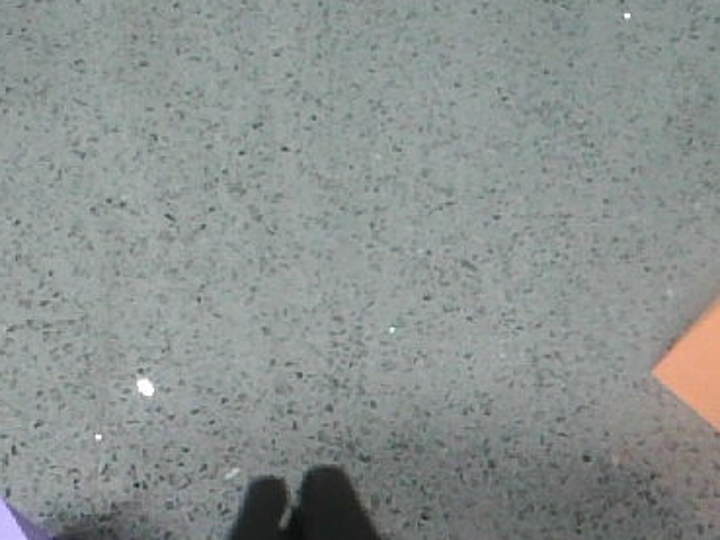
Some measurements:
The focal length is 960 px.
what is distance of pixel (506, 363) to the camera 32.2 cm
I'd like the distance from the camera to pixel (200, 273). 32.6 cm
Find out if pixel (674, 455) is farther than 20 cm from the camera Yes
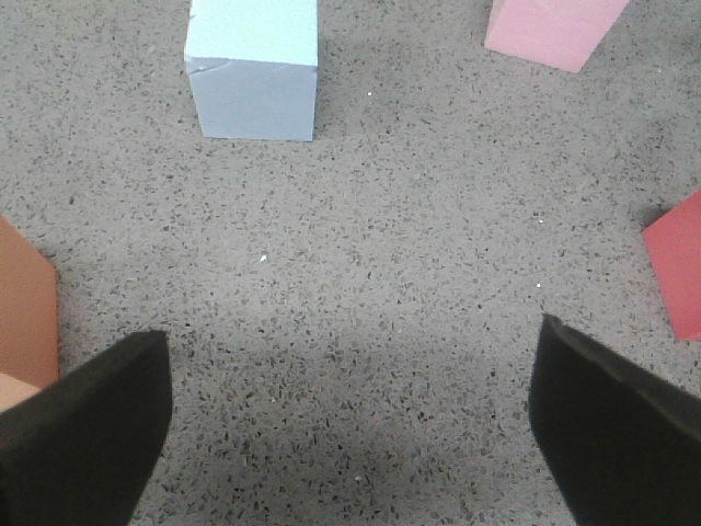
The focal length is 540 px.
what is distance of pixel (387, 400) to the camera 24.4 cm
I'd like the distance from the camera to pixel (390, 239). 28.0 cm
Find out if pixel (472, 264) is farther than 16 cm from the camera Yes
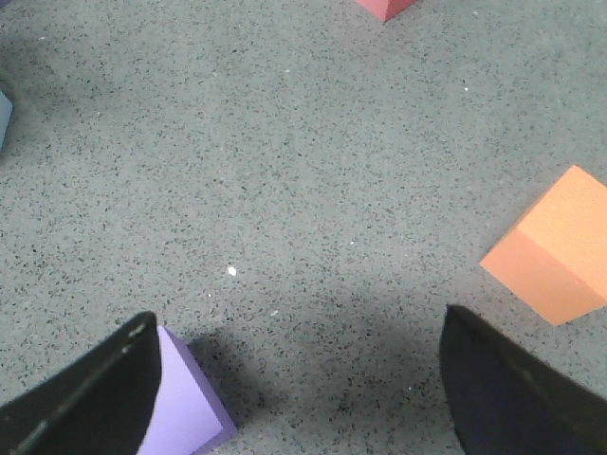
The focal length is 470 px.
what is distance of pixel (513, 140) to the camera 36.0 cm
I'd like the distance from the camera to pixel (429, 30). 40.6 cm
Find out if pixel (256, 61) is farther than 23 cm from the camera Yes
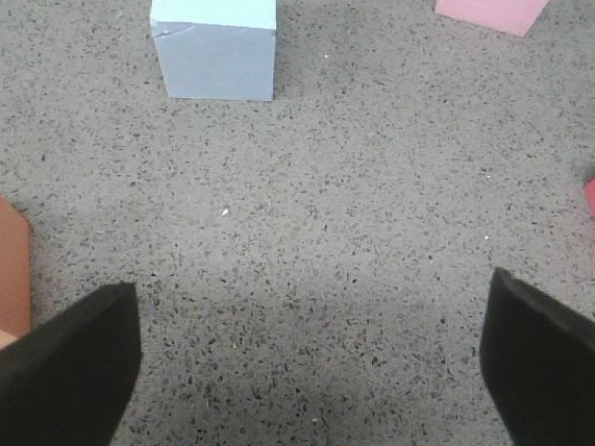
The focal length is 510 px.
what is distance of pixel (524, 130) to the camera 30.7 cm
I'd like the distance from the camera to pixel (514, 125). 30.8 cm
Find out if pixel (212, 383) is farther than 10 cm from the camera Yes
